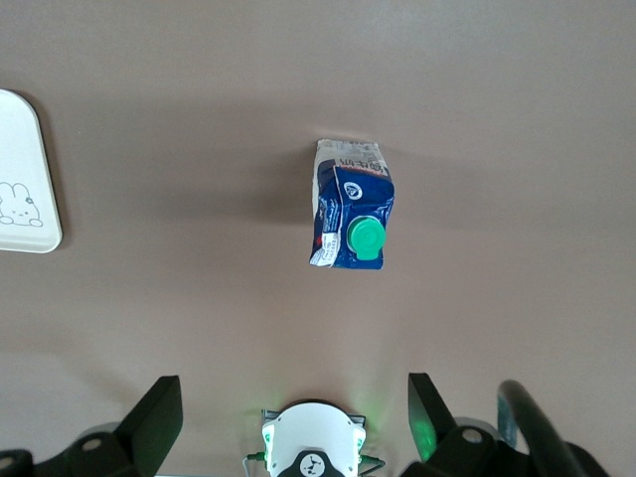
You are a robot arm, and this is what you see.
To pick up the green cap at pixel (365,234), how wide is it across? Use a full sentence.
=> Measured across, the green cap at pixel (365,234) comes to 3.2 centimeters.
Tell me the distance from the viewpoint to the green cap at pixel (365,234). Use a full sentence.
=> From the viewpoint of this photo, the green cap at pixel (365,234) is 32.4 centimeters away.
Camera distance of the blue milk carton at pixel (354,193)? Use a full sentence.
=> The camera's distance to the blue milk carton at pixel (354,193) comes out to 32.9 centimeters.
